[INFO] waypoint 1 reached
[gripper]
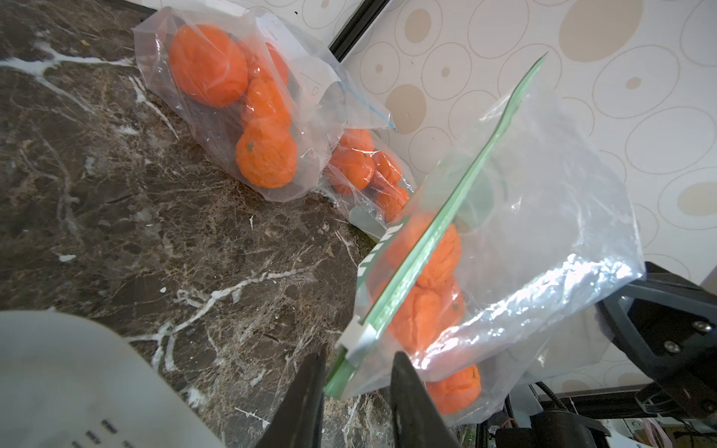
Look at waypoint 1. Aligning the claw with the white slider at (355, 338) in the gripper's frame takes 0.000 m to the left and 0.012 m up.
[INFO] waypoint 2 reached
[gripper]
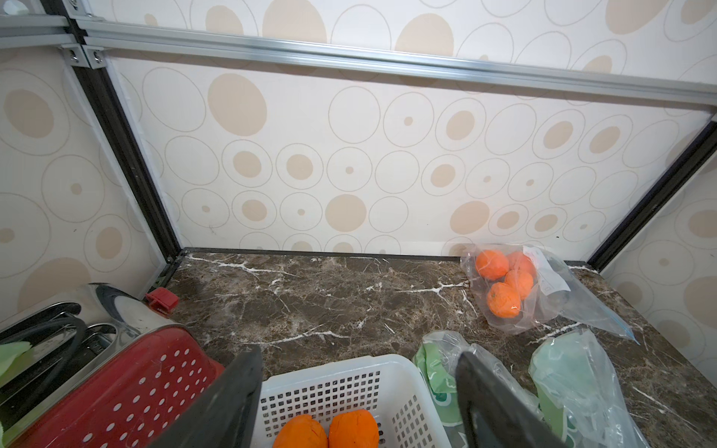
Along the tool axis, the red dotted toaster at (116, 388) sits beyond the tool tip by 0.083 m.
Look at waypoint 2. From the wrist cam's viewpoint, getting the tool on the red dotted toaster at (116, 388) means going down.
